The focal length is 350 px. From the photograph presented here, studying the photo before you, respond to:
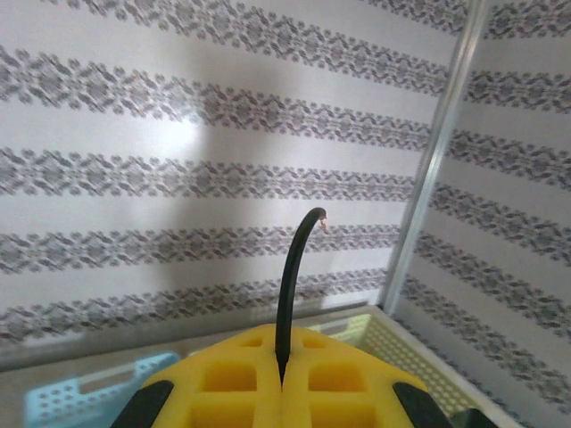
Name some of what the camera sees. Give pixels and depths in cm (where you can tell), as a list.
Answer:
- patterned wall [135,117]: 56.0 cm
- black cable [285,285]

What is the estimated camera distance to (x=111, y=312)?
65.9 centimetres

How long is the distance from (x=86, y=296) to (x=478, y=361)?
0.85 metres

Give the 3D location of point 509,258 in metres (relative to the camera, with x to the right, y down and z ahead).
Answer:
(0.493, 0.088, 0.744)

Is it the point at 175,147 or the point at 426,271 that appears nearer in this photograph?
the point at 175,147

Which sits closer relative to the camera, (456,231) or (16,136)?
(16,136)

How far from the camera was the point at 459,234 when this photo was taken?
84.3 cm

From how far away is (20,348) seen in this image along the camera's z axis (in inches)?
23.78

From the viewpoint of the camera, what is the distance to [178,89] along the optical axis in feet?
1.89

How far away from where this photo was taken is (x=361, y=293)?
3.254 ft

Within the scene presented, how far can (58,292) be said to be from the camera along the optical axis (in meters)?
0.60

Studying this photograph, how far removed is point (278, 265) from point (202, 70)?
441 mm

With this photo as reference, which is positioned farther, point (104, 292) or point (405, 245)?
point (405, 245)

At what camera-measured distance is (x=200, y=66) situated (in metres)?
0.58

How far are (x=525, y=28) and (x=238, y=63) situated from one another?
59.5cm

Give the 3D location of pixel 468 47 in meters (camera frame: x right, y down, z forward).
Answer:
(0.435, -0.389, 0.798)

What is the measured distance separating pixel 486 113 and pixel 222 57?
0.59m

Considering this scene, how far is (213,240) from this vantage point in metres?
0.71
